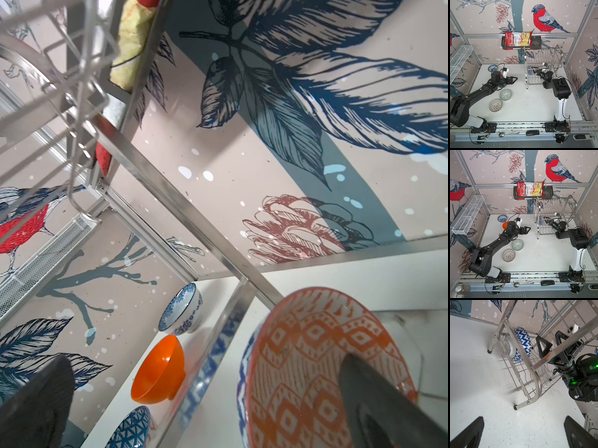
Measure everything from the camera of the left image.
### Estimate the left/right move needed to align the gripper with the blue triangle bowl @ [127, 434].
left: 11.8 cm

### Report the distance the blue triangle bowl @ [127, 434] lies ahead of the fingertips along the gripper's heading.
approx. 16.4 cm

